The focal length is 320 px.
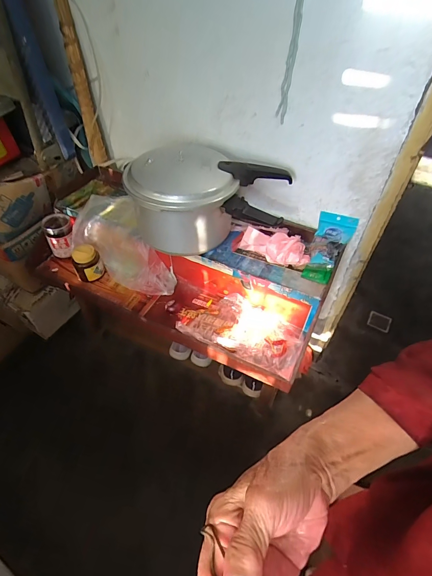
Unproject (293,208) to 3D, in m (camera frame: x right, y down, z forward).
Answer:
(0.221, -0.228, 0.919)

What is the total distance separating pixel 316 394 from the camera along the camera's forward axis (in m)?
1.25

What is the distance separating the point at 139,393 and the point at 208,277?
59.6 cm

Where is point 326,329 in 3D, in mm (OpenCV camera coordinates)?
(400, 149, 1164)

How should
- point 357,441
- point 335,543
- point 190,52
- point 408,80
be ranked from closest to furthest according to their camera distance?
point 357,441, point 335,543, point 408,80, point 190,52

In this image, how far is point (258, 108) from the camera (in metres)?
0.80

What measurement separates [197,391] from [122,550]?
1.744ft

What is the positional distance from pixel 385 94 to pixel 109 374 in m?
1.20

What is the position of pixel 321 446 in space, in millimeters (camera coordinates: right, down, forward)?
(85, 127, 257)

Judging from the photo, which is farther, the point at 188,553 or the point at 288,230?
the point at 188,553

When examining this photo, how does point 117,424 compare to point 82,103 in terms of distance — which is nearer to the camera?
point 82,103

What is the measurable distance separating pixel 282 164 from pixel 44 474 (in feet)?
3.95

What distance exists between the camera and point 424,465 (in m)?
0.33

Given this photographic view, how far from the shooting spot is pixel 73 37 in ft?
3.11

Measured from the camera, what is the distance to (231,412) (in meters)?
1.25

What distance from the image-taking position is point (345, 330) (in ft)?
4.59

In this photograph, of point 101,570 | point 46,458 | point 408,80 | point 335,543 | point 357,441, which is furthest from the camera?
point 46,458

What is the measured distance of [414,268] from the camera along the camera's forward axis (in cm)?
167.8

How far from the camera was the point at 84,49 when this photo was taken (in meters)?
1.00

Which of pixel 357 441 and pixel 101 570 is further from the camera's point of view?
pixel 101 570

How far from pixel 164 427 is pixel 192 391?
6.51 inches

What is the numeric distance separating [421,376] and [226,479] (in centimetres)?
105.1

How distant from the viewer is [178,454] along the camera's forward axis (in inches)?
46.12
